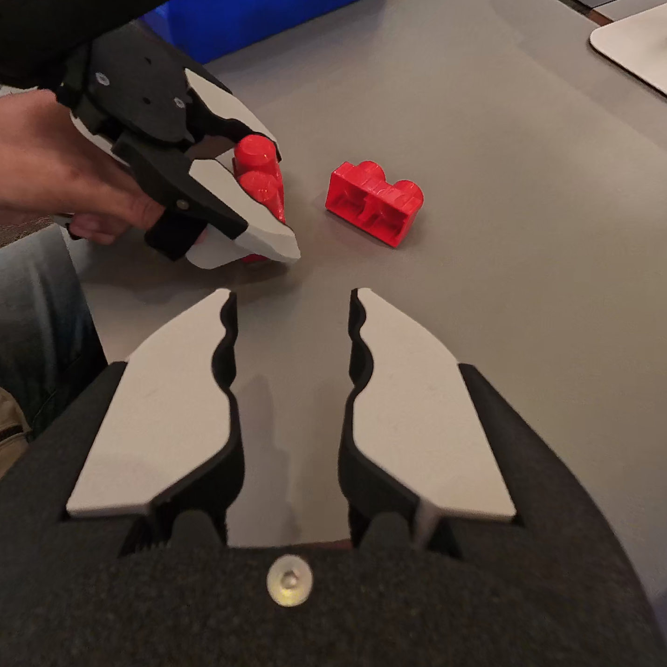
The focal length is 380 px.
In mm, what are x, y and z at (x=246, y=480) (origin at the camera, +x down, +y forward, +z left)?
(80, 204, 49)

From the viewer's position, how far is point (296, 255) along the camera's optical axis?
0.241m

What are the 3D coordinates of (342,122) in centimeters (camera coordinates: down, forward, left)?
(-19.1, 33.4, -0.6)

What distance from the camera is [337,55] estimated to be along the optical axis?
37.6cm

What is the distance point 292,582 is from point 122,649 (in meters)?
0.022

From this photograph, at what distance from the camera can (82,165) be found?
0.572 feet

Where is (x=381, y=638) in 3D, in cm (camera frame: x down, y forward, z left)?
(3.6, 4.6, -0.5)

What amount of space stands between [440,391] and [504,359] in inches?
7.22

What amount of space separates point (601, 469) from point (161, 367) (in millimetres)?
245

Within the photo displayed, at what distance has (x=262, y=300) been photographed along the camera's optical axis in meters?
0.251

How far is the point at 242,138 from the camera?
243 millimetres

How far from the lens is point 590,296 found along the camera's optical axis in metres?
0.278

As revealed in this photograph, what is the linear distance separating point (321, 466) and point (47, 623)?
0.576 ft

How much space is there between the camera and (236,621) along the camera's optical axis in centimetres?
4.6

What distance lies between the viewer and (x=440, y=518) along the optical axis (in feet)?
0.212

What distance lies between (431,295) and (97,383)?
22.4 cm

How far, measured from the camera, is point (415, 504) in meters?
0.066

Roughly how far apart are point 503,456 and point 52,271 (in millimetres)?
512
